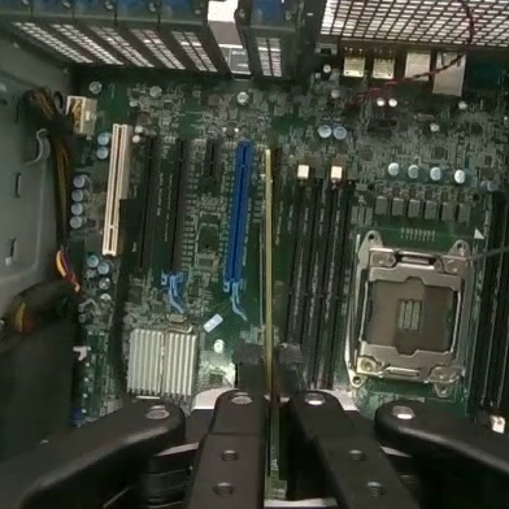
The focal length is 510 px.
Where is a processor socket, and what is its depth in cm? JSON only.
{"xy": [412, 296], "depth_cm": 32.8}
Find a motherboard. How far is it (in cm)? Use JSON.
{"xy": [356, 216], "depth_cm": 33.2}
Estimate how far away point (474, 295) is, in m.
0.33
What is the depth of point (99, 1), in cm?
23.0
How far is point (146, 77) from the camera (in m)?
0.34
